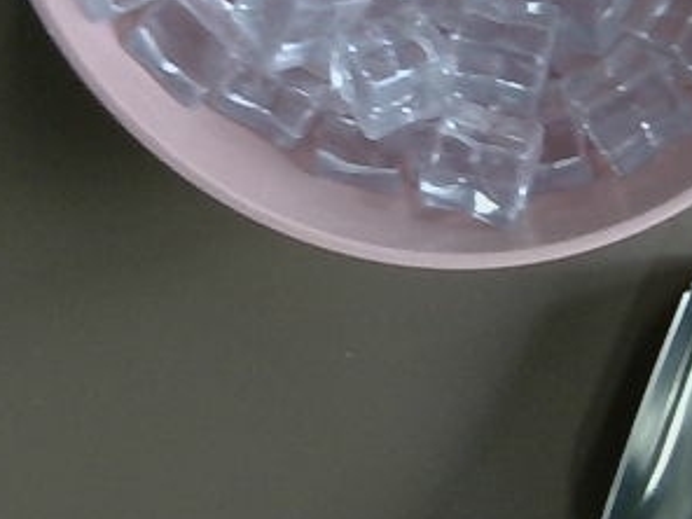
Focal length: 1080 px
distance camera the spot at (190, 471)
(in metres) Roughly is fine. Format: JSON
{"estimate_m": 0.35}

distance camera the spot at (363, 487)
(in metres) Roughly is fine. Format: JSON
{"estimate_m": 0.35}

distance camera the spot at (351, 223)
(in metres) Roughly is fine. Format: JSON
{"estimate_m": 0.25}

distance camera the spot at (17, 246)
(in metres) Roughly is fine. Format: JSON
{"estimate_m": 0.34}

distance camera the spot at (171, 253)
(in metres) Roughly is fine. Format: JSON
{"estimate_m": 0.34}

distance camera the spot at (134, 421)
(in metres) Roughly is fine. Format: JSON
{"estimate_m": 0.35}

